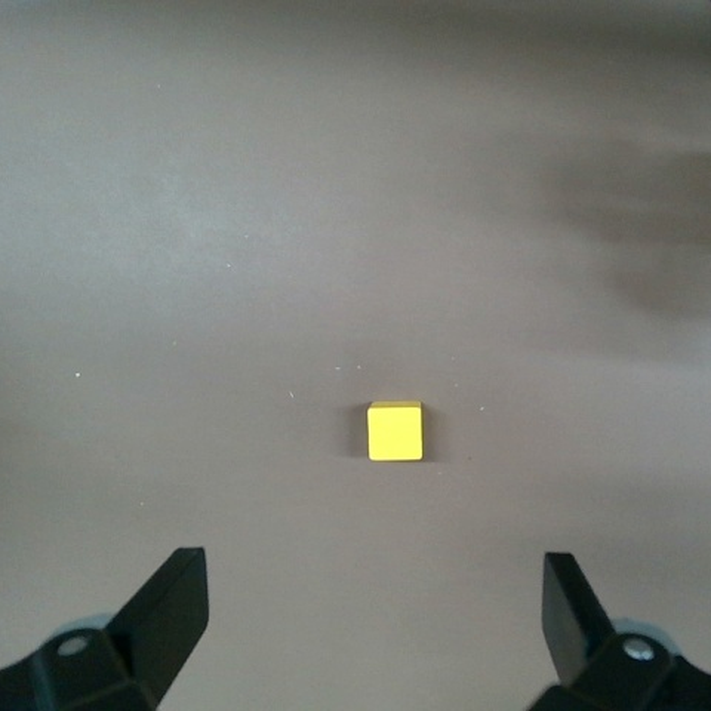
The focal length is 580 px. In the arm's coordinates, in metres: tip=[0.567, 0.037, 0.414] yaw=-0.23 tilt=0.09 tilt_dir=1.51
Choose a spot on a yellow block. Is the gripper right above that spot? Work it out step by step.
Yellow block: at (393, 422)
Going straight down, the gripper lands at: (409, 410)
Gap right in the picture ~ -0.016 m
Gap up in the picture ~ -0.011 m
Picture right, in the arm's axes = (cos(yaw), sin(yaw)) = (cos(-0.23), sin(-0.23)) = (0.974, -0.228)
Picture up, in the arm's axes = (-sin(yaw), cos(yaw)) = (0.228, 0.974)
Move = gap right * picture right + gap up * picture up = -0.016 * (0.974, -0.228) + (-0.011) * (0.228, 0.974) = (-0.018, -0.007) m
New position = tip + move = (0.567, 0.037) + (-0.018, -0.007) = (0.549, 0.030) m
Distance to move = sqrt((-0.018)**2 + (-0.007)**2) = 0.019 m
Lined up (within 0.02 m)? 0.019 < 0.02, so yes
